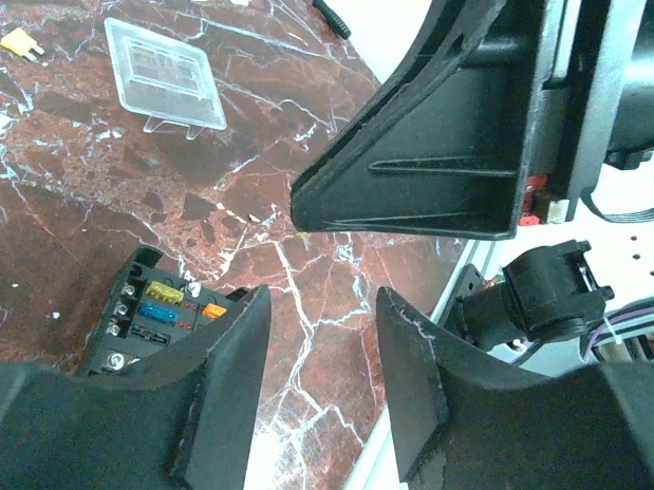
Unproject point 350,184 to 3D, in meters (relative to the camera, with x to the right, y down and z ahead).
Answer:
(0.008, -0.021, 0.145)

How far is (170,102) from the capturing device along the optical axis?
30.8cm

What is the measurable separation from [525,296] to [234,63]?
365 mm

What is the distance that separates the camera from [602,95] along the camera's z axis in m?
0.12

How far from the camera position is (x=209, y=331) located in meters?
0.10

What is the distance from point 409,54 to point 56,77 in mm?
250

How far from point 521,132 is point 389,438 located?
0.922ft

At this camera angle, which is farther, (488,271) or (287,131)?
(488,271)

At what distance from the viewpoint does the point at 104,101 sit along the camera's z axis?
0.29 metres

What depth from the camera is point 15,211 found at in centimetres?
22.6

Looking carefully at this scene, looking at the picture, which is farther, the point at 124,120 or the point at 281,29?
the point at 281,29

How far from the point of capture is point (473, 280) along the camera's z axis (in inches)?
20.73

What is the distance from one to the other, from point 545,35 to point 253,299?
11.4cm

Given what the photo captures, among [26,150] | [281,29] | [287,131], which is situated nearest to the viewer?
[26,150]

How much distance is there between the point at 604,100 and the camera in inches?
4.79

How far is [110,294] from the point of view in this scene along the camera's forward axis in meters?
0.22

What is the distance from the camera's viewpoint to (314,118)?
1.532 ft

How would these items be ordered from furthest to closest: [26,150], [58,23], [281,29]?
[281,29] > [58,23] > [26,150]

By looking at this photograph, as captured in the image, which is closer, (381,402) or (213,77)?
(381,402)

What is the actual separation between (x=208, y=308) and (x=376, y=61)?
53.6 centimetres

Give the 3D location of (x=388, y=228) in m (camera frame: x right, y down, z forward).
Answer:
(0.022, -0.006, 0.151)

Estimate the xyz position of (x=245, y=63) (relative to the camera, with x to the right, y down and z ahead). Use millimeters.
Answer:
(-85, -189, 429)
